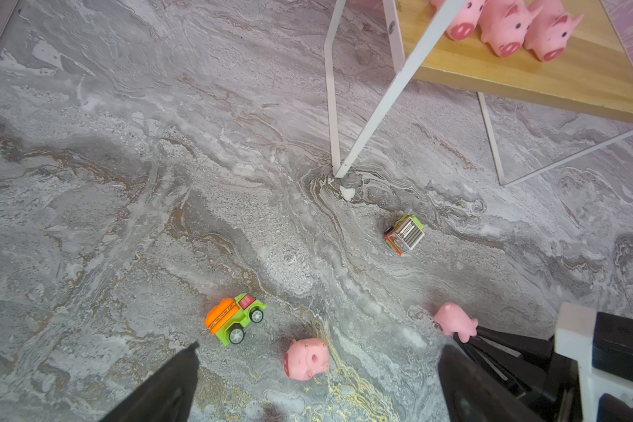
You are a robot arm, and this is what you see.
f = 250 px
Is the gripper's aim off the orange truck at (231, 316) by no more than 51 millimeters?
=> no
Give me the in-plane correction for aiming the gripper at the pig at (551, 30). Roughly is fine.
=> 188 millimeters right; 124 millimeters up
how much further forward from the jaw tips to the pig at (551, 30)
Roughly is fine.
=> roughly 179 millimeters
In gripper-forward terms, how far away is the orange truck at (231, 316) from the tips? Roughly is fine.
=> roughly 100 millimeters
